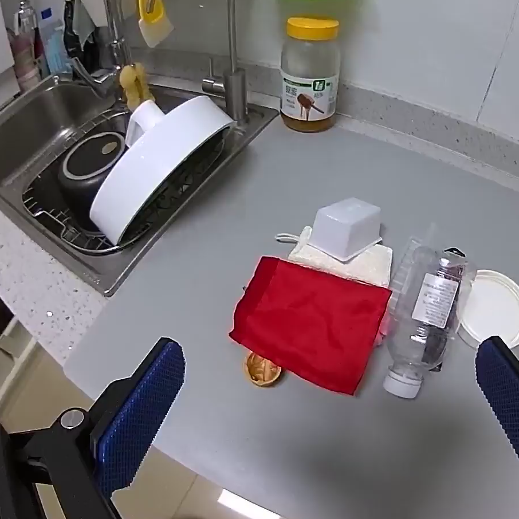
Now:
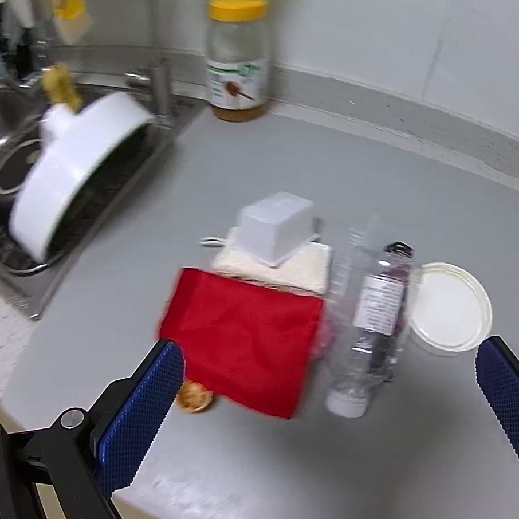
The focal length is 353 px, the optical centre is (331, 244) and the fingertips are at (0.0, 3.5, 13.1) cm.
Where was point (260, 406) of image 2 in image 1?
[327, 382]
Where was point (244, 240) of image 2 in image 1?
[319, 236]
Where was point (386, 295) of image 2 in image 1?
[442, 293]
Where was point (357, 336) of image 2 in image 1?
[415, 327]
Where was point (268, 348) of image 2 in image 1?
[339, 331]
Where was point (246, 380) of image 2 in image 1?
[316, 358]
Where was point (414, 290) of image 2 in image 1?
[465, 292]
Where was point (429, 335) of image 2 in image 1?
[475, 332]
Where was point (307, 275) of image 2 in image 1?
[373, 271]
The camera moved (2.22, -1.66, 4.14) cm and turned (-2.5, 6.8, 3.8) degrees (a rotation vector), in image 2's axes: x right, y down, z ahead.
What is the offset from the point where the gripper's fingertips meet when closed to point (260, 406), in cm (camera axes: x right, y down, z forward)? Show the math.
In image 1: (327, 382)
Lens distortion: too large to triangulate
Estimated depth ~ 23.6 cm
Right of the camera ~ -5.2 cm
Down from the camera ~ 11.9 cm
From the fingertips = (right, down, depth) - fingertips = (-5.2, 11.9, 23.6) - (0.0, 3.5, 13.1) = (-5.2, 8.4, 10.5) cm
Would the fingertips close on that exact spot? no
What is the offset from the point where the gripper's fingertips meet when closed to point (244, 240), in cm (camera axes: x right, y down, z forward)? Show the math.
In image 1: (319, 236)
Lens distortion: small
Without the rotation = (319, 236) rotated by (2.5, -6.8, -3.8) degrees = (276, 223)
Shift in x = 276 - 244 = 32 px
Pixels from centre = 276 - 331 = -55 px
Depth = (focal length * move right - pixels from centre * move ahead) / shift = (353 * 2.22 - (-55) * 4.14) / 32 = (783.66 - (-227.7)) / 32 = 1011.36 / 32 = 31.6 cm
Right of the camera ~ -8.0 cm
Down from the camera ~ -0.4 cm
From the fingertips = (right, down, depth) - fingertips = (-8.0, -0.4, 31.6) - (0.0, 3.5, 13.1) = (-8.0, -3.9, 18.5) cm
Would the fingertips close on that exact spot? no
